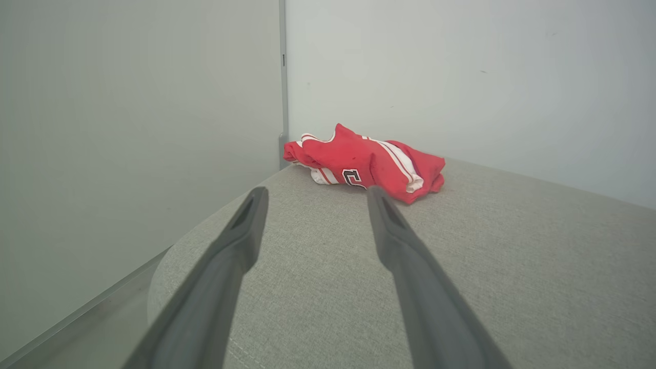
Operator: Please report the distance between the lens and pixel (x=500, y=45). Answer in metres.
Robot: 0.552
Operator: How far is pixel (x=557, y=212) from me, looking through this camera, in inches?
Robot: 13.3
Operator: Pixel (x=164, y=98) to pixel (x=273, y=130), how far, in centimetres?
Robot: 40.7
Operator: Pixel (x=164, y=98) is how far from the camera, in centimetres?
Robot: 56.9
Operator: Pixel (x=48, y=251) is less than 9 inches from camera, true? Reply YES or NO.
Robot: NO
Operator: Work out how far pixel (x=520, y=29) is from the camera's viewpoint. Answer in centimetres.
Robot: 52.2
